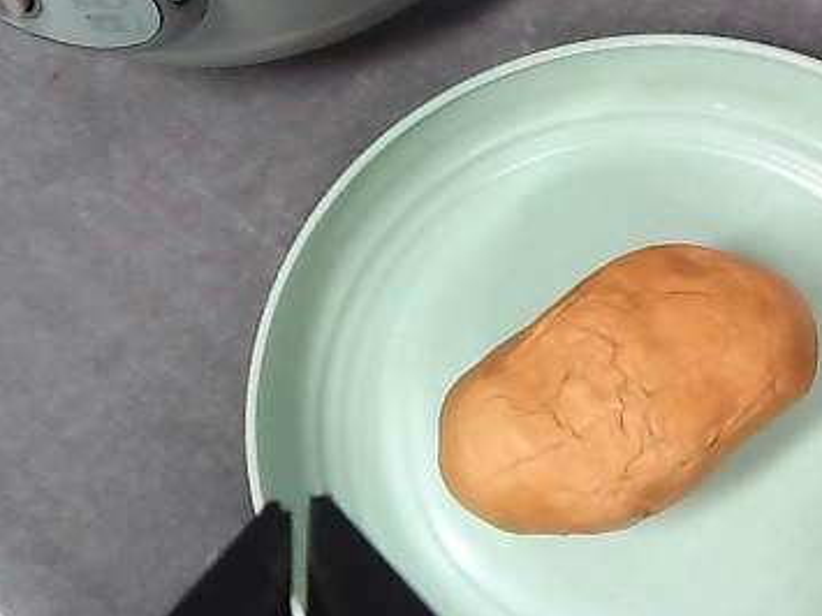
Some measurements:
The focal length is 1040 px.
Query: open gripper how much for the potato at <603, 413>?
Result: 0.050 m
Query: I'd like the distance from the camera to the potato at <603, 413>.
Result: 0.231 m
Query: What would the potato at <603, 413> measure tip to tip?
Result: 0.087 m
